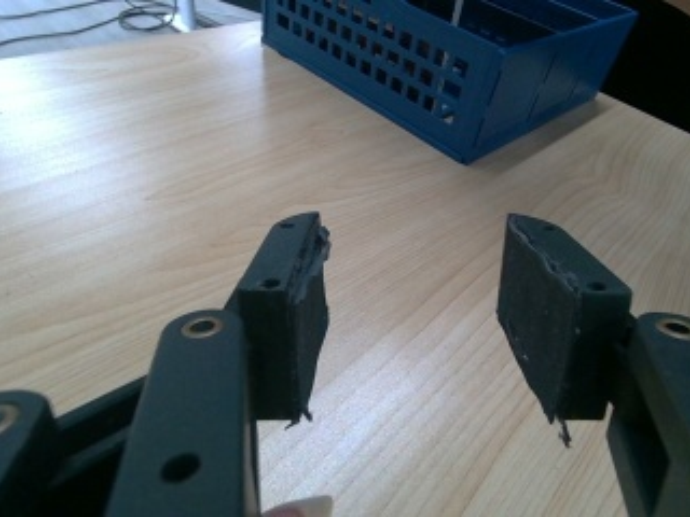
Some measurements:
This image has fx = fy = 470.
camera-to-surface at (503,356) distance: 230 mm
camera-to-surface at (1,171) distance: 285 mm
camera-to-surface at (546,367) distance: 86 mm
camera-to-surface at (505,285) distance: 108 mm
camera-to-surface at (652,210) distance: 342 mm
